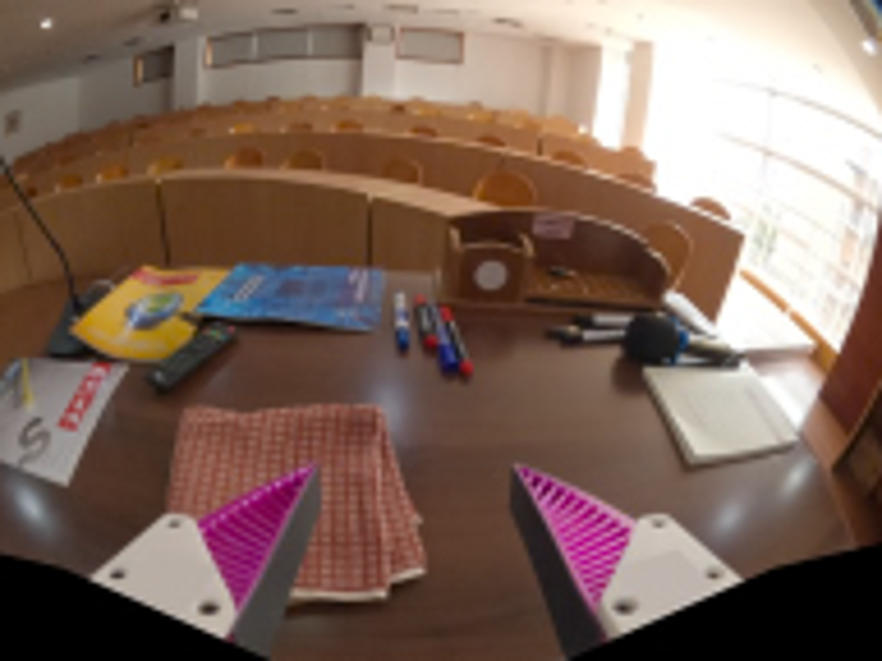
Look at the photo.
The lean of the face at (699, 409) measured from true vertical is 89 degrees.
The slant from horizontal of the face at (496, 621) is 0 degrees.
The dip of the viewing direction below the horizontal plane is 32 degrees.
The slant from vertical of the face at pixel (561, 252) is 5 degrees.
